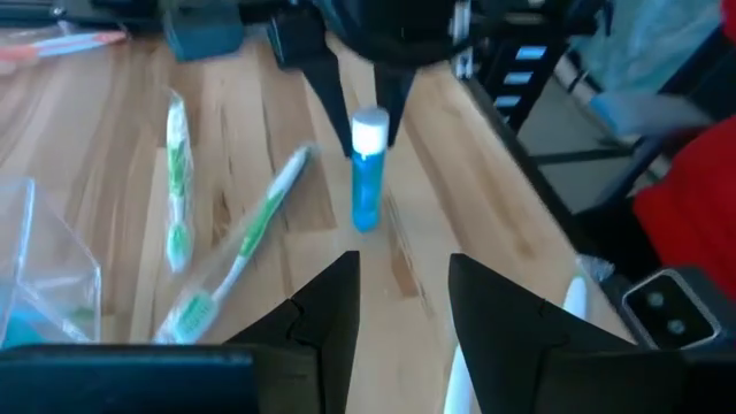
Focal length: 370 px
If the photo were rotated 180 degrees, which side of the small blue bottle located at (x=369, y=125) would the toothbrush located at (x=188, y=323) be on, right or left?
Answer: right
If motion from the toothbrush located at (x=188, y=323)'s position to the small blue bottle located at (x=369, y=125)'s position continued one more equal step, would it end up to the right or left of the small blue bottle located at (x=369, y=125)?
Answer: right
